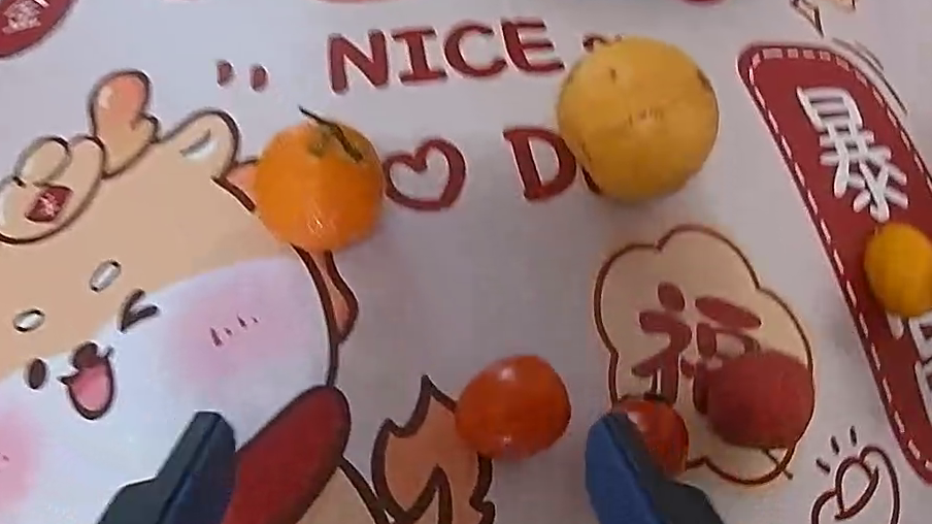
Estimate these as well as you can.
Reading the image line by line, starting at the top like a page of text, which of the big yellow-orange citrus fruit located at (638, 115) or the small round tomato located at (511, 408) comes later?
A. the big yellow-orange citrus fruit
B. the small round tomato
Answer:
B
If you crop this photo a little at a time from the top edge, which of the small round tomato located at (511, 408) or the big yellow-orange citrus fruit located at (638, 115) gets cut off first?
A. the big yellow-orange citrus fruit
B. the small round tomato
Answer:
A
